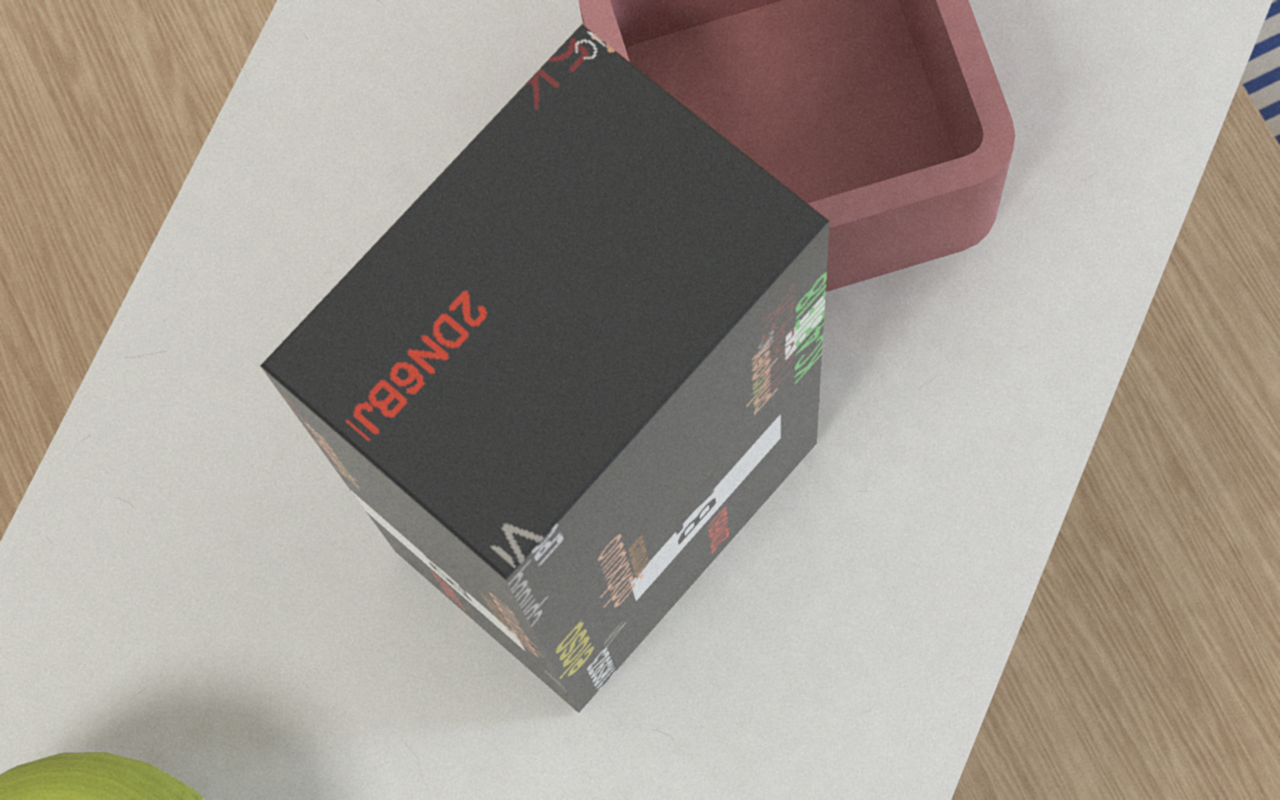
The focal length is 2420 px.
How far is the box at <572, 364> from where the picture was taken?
18 in
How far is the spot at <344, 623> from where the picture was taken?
25 in
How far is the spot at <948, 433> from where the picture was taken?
25 in
